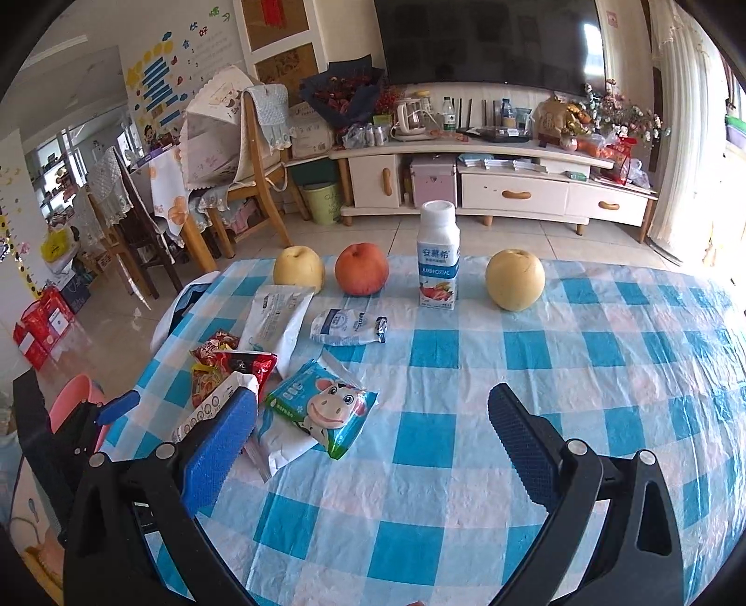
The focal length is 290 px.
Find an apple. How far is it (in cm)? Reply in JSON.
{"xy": [361, 270], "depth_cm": 38.7}
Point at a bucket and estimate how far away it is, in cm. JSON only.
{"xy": [322, 198], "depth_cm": 154.9}
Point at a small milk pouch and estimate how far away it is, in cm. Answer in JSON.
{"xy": [322, 398], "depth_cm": 25.4}
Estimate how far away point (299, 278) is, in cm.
39.8
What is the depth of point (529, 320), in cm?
33.6
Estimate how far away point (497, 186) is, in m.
1.203
